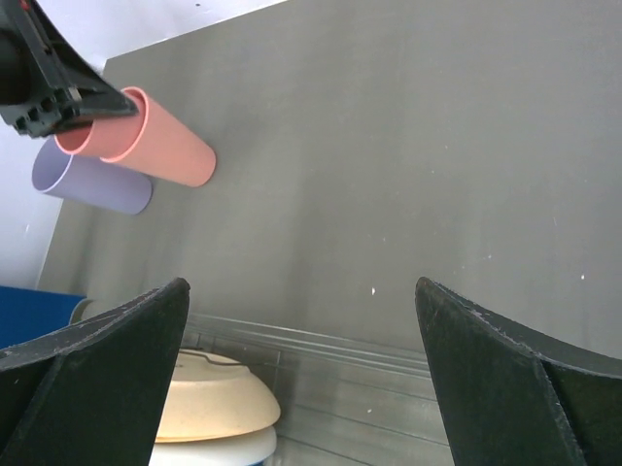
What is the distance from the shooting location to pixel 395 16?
1.451 feet

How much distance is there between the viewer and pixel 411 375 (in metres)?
0.329

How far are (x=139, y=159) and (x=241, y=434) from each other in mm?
310

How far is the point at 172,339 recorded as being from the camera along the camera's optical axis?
0.431ft

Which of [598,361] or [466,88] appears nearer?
[598,361]

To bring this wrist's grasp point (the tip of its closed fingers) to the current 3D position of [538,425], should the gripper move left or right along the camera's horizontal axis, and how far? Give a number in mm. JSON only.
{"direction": "right", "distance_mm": 47}

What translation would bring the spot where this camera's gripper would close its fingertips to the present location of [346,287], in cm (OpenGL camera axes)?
(3.9, -3.1, -23.0)

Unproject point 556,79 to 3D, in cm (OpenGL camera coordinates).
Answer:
(22.2, 14.2, -34.0)

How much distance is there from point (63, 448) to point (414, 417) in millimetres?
302

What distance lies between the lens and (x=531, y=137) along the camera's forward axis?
0.336m

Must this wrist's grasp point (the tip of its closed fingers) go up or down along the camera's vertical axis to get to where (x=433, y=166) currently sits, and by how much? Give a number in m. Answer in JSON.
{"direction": "up", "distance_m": 0.088}

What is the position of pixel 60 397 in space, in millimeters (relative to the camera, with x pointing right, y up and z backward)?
(-48, -31, -72)

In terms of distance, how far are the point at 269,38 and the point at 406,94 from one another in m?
0.240

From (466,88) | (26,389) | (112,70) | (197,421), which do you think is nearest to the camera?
(26,389)

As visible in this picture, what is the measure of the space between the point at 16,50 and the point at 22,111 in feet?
0.156

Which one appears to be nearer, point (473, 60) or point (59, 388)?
point (59, 388)

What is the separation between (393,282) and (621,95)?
0.805ft

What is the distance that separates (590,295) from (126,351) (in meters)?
0.321

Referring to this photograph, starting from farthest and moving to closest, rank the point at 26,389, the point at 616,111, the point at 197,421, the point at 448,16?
the point at 448,16, the point at 616,111, the point at 197,421, the point at 26,389

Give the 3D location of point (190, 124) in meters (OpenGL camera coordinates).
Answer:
(-0.178, 0.165, -0.560)

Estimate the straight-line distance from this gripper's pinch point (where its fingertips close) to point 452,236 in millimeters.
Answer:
237

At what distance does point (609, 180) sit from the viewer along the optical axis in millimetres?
300

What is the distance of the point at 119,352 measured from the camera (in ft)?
0.308

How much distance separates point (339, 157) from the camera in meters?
0.424

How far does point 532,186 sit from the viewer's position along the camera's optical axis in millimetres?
325

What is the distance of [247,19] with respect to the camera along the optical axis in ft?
1.863

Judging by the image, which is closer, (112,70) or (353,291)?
(353,291)
